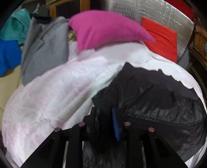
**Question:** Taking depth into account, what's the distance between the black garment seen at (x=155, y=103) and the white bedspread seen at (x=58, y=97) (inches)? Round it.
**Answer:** 10 inches

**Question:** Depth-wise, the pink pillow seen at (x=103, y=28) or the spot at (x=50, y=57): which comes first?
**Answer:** the pink pillow seen at (x=103, y=28)

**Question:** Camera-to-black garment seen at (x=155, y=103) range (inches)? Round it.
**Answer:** 6 inches

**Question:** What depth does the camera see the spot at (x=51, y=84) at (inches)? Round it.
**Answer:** 9 inches

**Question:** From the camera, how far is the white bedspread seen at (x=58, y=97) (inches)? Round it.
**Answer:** 8 inches

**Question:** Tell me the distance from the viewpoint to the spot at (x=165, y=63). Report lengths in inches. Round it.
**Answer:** 15 inches

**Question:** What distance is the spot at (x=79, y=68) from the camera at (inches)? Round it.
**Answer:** 11 inches

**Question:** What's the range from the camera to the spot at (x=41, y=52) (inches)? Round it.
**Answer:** 10 inches

